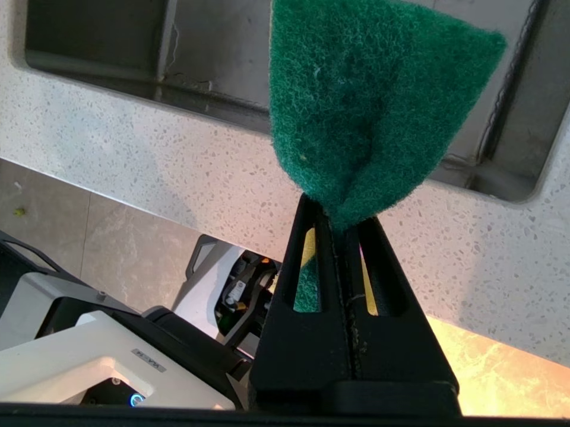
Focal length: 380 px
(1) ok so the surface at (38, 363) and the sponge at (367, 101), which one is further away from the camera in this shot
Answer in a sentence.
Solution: Between the sponge at (367, 101) and the surface at (38, 363), the one that lies farther from the camera is the surface at (38, 363).
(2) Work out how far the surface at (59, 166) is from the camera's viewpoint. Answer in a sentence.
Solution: The camera is separated from the surface at (59, 166) by 406 mm.
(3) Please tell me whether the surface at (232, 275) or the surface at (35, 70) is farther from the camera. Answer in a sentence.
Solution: Of the surface at (232, 275) and the surface at (35, 70), the more remote from the camera is the surface at (232, 275).
